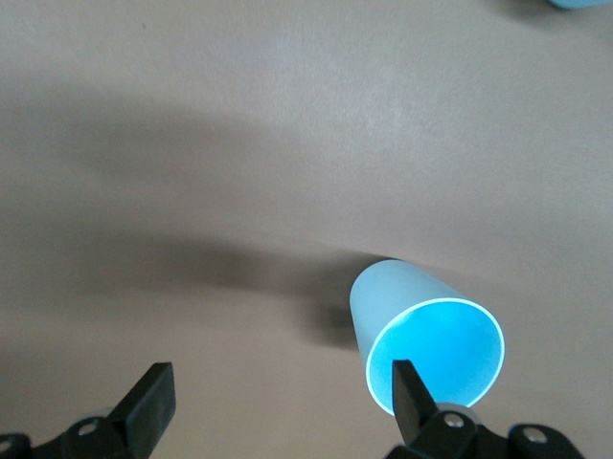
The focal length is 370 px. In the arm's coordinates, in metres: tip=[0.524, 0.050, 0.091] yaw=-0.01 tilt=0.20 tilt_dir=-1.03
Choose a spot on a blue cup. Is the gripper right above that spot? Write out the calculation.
Blue cup: pixel (442, 346)
Where the gripper would land: (277, 282)
Error right in the picture ≈ 0.100 m
Error up in the picture ≈ -0.032 m
Picture right, in the arm's axes = (cos(yaw), sin(yaw)) = (cos(-0.01), sin(-0.01)) = (1.000, -0.010)
Picture up, in the arm's axes = (-sin(yaw), cos(yaw)) = (0.010, 1.000)
Move = error right × picture right + error up × picture up = 0.100 × (1.000, -0.010) + (-0.032) × (0.010, 1.000) = (0.100, -0.033) m
Target = tip + move = (0.524, 0.050) + (0.100, -0.033) = (0.624, 0.017) m
Length of the move = √(0.100² + (-0.033)²) = 0.105 m
Lined up (within 0.02 m)? 0.105 ≥ 0.02, so no
